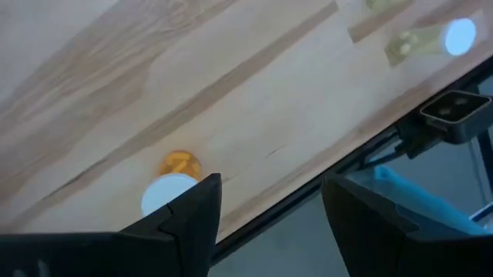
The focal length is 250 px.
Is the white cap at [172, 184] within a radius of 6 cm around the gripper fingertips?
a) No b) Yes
a
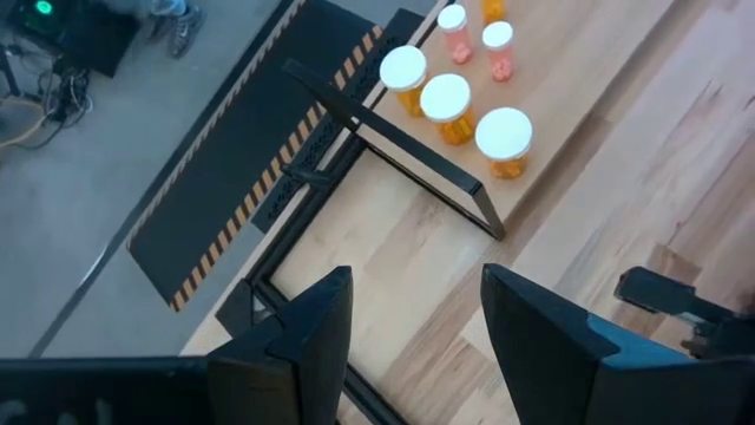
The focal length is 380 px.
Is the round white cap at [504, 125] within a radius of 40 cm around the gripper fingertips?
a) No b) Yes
b
